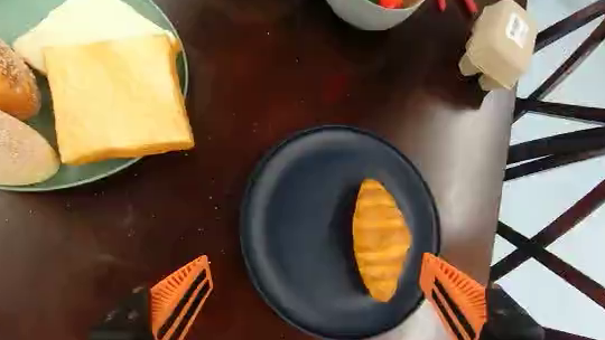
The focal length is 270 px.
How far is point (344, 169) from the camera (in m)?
0.345
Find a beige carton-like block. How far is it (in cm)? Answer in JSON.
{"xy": [501, 46], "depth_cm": 39.8}
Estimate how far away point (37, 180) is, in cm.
23.3
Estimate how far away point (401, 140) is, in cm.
38.8
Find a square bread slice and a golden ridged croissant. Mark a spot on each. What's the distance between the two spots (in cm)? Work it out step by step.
Square bread slice: at (115, 98), depth ≈ 24.7 cm
Golden ridged croissant: at (380, 241), depth ≈ 30.1 cm
Offset across the image ≈ 29.5 cm
Depth offset = 30.1 − 24.7 = 5.4 cm
Distance = √(offset across the image² + depth offset²) = √(29.5² + 5.4²) = 30.0 cm
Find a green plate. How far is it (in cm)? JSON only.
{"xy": [146, 0], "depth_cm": 29.5}
